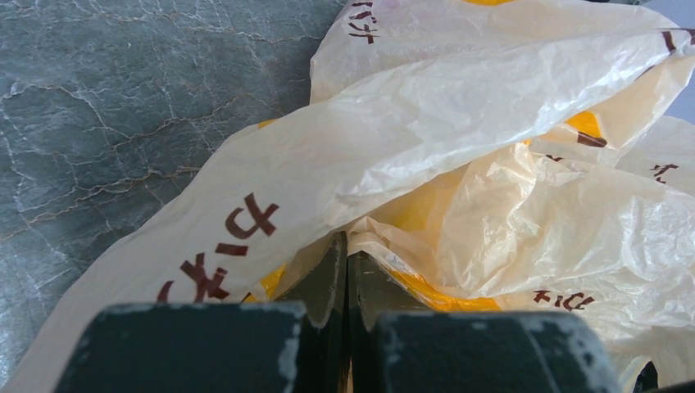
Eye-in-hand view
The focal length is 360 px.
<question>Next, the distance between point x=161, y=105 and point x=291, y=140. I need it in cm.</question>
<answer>It comes to 6.0 cm.</answer>
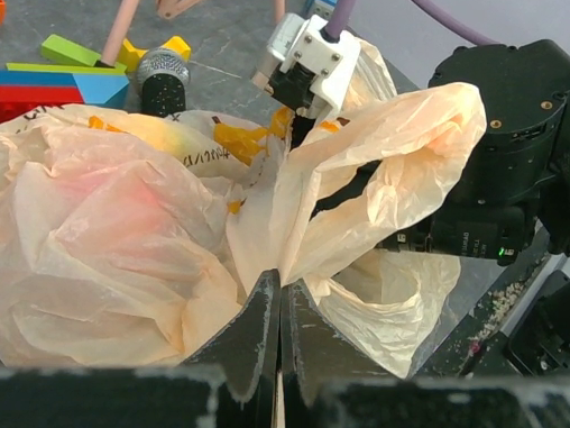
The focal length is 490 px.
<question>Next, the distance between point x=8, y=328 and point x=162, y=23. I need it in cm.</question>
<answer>It comes to 47.5 cm.</answer>
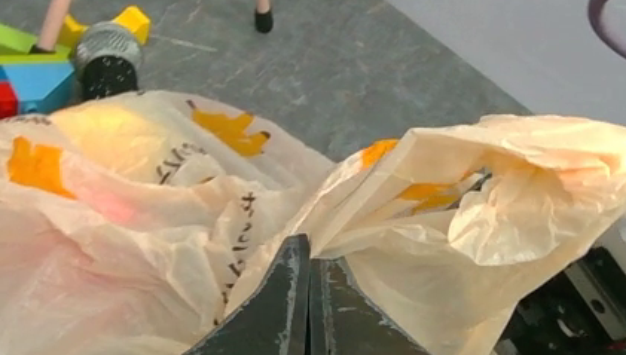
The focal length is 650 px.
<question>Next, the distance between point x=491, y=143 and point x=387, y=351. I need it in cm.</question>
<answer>It comes to 5.3 cm.</answer>
